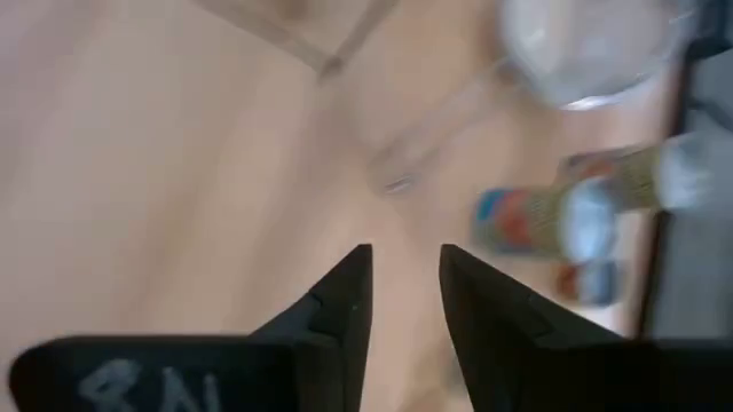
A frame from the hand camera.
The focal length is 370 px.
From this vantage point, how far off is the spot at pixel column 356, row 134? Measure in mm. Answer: Approx. 314 millimetres
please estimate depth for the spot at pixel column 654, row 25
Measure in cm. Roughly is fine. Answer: Approx. 37 centimetres
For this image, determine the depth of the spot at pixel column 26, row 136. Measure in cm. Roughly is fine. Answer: Approx. 19 centimetres
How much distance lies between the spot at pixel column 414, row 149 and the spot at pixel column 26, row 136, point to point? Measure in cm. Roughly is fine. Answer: Approx. 26 centimetres
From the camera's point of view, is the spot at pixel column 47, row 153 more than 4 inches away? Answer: Yep
